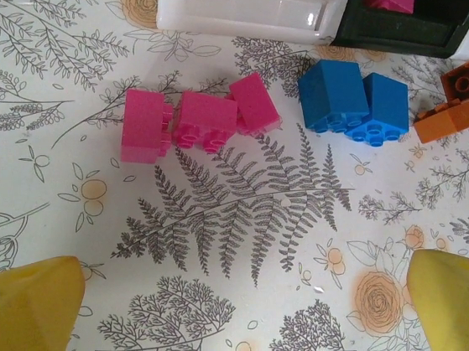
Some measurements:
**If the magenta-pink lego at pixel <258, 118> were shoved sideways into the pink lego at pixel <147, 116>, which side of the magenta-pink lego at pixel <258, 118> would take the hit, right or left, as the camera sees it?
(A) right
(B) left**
B

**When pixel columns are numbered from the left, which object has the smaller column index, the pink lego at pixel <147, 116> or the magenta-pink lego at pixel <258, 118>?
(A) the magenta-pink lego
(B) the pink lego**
B

